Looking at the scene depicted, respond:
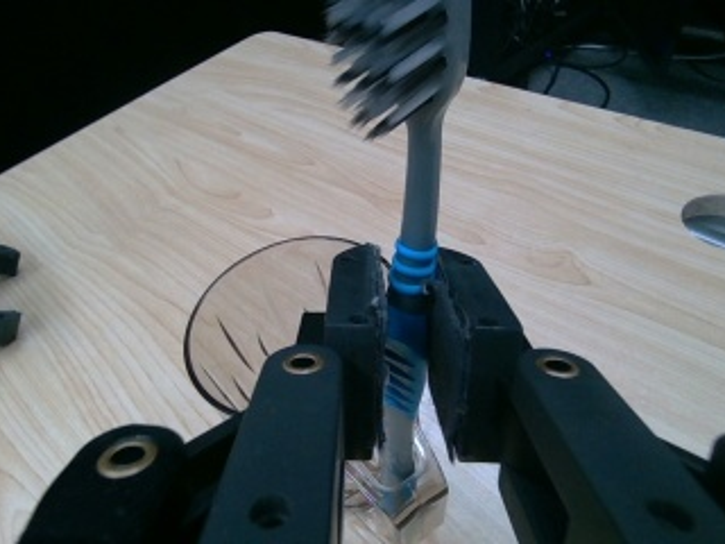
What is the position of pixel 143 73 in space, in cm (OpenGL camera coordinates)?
(-36.6, 33.2, -81.9)

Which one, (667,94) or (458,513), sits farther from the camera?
(667,94)

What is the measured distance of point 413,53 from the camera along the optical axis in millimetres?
71

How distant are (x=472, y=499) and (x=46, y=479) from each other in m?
0.214

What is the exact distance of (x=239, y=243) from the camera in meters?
0.353

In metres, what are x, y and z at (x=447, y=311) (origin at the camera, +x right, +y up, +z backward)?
(0.015, -0.007, -0.085)

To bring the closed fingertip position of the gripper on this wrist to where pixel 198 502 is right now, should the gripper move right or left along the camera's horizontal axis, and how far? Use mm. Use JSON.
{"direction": "left", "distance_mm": 29}

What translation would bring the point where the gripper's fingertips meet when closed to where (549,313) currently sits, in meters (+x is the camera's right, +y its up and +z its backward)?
(0.095, -0.017, -0.160)

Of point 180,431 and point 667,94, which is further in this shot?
point 667,94

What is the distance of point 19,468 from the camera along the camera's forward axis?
0.259 m

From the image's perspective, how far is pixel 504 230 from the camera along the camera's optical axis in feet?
1.054

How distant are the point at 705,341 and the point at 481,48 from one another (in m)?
1.582

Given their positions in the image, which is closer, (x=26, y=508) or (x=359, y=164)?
(x=26, y=508)

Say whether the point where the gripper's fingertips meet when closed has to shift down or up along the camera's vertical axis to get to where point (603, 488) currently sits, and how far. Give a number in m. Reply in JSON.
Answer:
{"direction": "down", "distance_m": 0.016}

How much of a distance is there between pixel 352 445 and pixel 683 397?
0.703 feet

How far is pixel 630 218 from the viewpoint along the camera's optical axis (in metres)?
0.310

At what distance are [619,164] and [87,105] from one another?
2.508 feet

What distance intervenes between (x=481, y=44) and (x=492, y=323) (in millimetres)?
1736

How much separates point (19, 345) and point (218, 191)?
6.94 inches

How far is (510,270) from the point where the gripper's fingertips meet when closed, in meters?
0.202

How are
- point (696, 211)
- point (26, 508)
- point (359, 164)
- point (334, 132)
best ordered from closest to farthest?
point (26, 508) → point (696, 211) → point (359, 164) → point (334, 132)

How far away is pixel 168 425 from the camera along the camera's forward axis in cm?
26.2

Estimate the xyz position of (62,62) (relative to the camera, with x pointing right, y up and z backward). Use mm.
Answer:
(-444, 310, -721)

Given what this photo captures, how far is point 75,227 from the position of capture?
39.8 centimetres

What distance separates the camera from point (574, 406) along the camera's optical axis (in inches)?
2.50

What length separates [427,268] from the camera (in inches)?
3.69

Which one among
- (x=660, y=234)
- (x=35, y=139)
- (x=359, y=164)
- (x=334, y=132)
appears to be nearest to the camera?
(x=660, y=234)
